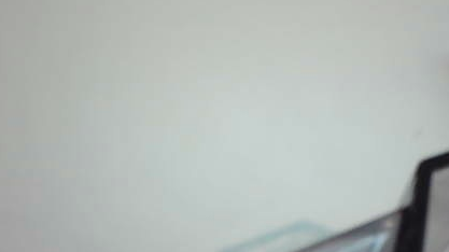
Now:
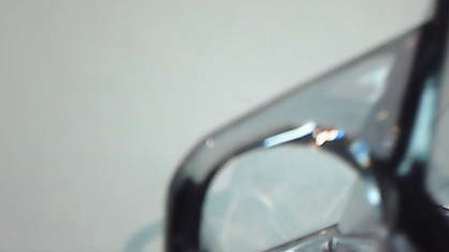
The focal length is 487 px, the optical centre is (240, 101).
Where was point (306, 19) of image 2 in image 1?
[313, 110]
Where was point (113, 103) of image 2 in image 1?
[130, 171]
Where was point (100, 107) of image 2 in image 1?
[118, 173]
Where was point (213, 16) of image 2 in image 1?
[230, 97]
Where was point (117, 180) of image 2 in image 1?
[128, 247]
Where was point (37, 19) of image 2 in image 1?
[67, 82]
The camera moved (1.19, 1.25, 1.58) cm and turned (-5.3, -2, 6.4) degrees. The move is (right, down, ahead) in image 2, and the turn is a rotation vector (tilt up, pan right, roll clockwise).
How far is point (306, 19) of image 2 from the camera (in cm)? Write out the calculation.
In image 1: (313, 110)
Lens distortion: small
With the camera's turn undone = (313, 110) rotated by (5.3, 2, -6.4) degrees = (329, 56)
Parallax in y = 56 - 19 = 37 px
Pixels from centre = 56 - 101 = -45 px
Depth = (focal length · move down - pixels from centre · move ahead) / parallax = (487 · 1.25 - (-45) · 1.58) / 37 = (608.75 - (-71.1)) / 37 = 679.85 / 37 = 18.4 cm
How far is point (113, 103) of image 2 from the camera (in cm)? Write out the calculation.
In image 1: (130, 171)
Lens distortion: small
With the camera's turn undone = (130, 171) rotated by (5.3, 2, -6.4) degrees = (155, 136)
Parallax in x = 155 - 113 = 42 px
Pixels from centre = 155 - 240 = -85 px
Depth = (focal length · move right - pixels from centre · move ahead) / parallax = (487 · 1.19 - (-85) · 1.58) / 42 = (579.53 - (-134.3)) / 42 = 713.83 / 42 = 17.0 cm
